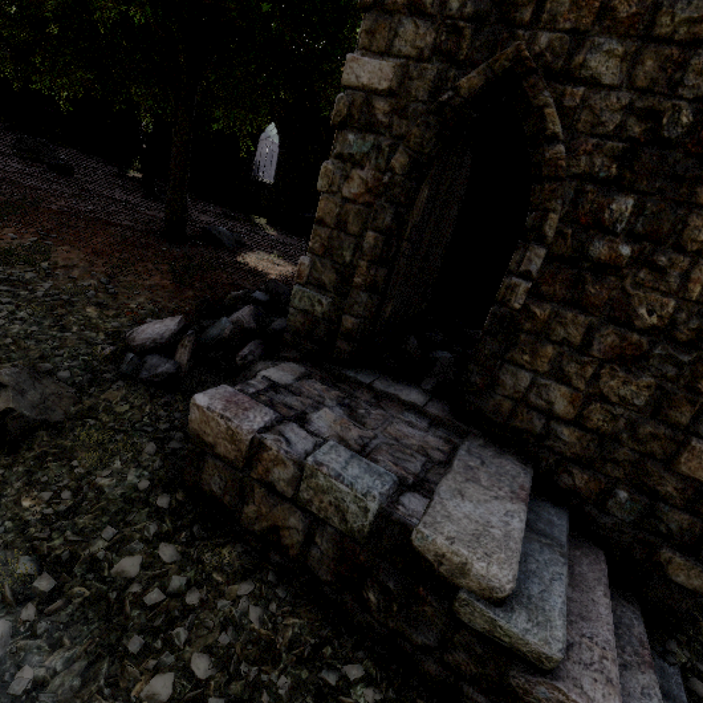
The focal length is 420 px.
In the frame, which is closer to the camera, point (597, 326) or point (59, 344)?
point (597, 326)

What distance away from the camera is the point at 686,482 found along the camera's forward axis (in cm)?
470

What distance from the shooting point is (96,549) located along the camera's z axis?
3993mm

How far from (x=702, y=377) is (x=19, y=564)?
22.4 feet

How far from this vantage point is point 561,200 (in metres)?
4.68

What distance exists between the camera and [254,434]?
13.7 ft

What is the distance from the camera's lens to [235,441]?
4240 mm

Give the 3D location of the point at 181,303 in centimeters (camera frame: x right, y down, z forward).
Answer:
(-333, -93, 814)

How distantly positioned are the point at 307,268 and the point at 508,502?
3974mm

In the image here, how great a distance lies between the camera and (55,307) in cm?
705

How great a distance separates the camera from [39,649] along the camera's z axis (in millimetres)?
3234

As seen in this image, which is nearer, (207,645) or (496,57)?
(207,645)

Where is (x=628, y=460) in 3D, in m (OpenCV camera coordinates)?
(3.11, 1.25, 4.90)

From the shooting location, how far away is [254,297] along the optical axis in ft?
26.3

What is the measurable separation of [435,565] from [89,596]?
10.2ft

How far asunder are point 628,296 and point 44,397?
23.0 ft

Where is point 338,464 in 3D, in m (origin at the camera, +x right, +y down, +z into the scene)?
(-0.13, 1.07, 3.94)

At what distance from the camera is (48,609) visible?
3430 mm

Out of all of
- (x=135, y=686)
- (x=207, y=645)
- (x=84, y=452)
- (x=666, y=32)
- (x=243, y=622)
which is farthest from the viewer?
(x=84, y=452)

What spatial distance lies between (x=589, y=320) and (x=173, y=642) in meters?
5.22

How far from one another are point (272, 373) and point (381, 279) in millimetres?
1969

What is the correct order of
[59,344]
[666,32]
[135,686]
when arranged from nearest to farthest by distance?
1. [135,686]
2. [666,32]
3. [59,344]
